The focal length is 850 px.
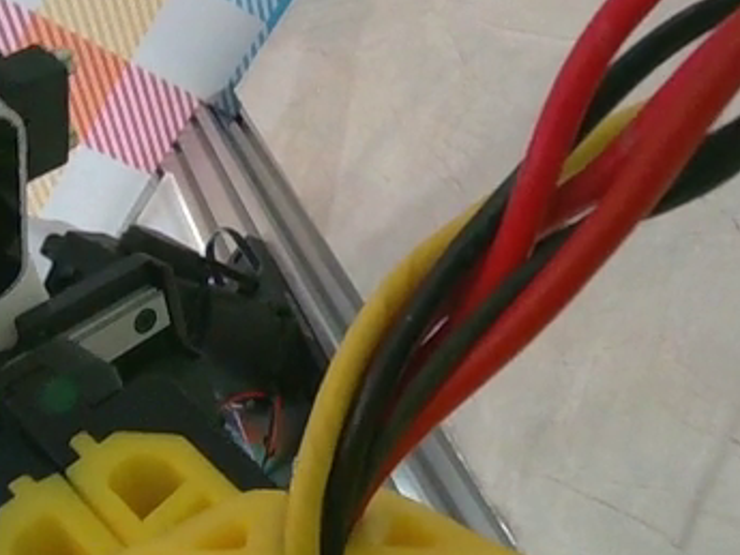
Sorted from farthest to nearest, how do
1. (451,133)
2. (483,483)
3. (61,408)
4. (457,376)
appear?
(451,133) → (483,483) → (61,408) → (457,376)

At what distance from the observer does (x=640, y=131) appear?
0.074 meters

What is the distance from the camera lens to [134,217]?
760 mm

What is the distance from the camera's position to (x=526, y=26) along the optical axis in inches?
17.42

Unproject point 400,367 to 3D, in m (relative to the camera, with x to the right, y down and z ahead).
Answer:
(0.003, 0.008, 0.080)

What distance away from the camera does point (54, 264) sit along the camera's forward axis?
415 mm

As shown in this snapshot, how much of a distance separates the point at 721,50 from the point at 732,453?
254 millimetres

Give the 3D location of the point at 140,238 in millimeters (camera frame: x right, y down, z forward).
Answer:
(-117, -20, 420)

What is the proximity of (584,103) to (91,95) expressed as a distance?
2.245 feet

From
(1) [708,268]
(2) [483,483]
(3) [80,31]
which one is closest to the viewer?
(1) [708,268]

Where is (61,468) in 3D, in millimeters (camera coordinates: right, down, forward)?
(-51, 31, 137)

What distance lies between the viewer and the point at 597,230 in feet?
0.243

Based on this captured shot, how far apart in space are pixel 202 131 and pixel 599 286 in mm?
449

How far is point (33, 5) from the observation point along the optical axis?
63.5cm

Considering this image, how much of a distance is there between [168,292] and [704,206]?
8.93 inches

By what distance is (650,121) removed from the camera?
0.073 metres

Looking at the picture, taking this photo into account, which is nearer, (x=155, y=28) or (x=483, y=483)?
(x=483, y=483)

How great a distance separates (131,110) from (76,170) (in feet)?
0.245

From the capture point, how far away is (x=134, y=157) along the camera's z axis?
2.437 feet

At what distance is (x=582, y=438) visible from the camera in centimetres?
34.0

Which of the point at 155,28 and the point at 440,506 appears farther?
the point at 155,28

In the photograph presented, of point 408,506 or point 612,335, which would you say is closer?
point 408,506

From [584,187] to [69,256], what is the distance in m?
0.371
